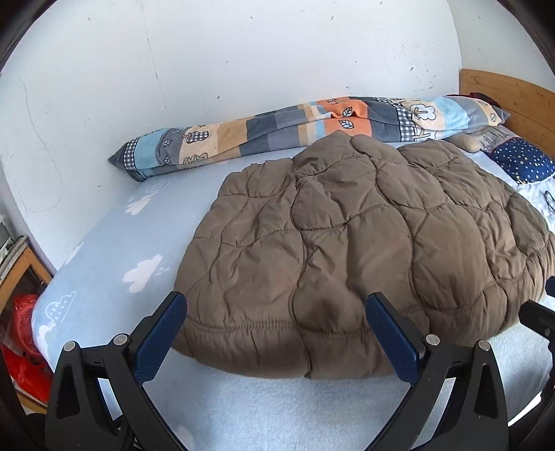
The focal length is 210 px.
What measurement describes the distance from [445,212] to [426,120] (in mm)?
684

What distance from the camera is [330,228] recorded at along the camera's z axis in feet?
0.63

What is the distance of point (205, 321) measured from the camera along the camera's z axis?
158 mm

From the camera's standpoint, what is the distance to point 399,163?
235mm

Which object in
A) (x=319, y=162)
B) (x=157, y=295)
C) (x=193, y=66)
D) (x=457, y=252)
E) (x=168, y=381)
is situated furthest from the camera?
(x=193, y=66)

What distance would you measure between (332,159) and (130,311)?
1.264 feet

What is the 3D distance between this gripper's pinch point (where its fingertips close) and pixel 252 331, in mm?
46

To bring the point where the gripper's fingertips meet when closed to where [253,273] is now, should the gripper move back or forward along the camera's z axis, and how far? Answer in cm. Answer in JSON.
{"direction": "forward", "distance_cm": 5.1}

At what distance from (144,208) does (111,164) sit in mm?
401

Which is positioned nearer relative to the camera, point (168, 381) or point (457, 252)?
point (457, 252)

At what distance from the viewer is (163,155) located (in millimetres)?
730

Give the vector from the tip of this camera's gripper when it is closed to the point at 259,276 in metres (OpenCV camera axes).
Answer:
(-0.014, 0.003, 0.046)

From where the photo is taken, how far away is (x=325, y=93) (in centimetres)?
98.5

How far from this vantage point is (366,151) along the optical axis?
0.829 feet

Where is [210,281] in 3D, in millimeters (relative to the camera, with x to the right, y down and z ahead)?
(-62, 46, 190)

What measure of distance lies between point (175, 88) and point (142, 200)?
850 mm

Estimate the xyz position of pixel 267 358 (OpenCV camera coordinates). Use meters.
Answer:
(-0.007, 0.095, 0.141)

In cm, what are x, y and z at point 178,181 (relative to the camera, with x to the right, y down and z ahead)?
(-35.9, -18.5, 71.5)

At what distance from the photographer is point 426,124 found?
57.4 centimetres

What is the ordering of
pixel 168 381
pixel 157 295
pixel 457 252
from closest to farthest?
pixel 457 252, pixel 168 381, pixel 157 295

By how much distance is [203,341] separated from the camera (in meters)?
0.15

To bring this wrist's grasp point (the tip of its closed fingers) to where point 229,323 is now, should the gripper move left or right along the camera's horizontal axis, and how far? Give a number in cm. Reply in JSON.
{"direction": "left", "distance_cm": 3.6}

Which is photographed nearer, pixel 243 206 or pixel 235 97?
pixel 243 206

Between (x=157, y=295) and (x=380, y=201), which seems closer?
(x=380, y=201)

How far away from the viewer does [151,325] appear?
7.3 cm

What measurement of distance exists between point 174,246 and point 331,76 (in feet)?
3.77

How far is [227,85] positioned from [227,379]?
1.30 meters
